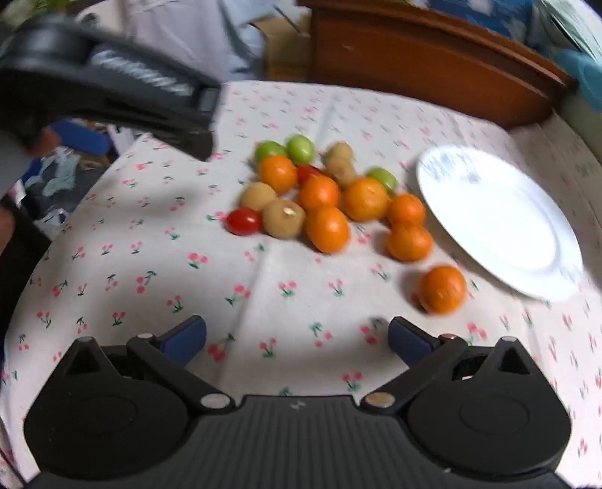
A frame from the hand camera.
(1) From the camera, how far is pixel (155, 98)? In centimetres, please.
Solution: 7 centimetres
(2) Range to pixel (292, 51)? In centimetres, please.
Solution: 51 centimetres
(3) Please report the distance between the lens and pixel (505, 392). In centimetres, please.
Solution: 5 centimetres
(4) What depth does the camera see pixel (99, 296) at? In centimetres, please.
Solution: 17 centimetres
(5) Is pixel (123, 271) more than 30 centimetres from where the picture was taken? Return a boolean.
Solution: False
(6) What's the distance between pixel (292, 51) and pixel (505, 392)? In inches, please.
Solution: 27 inches
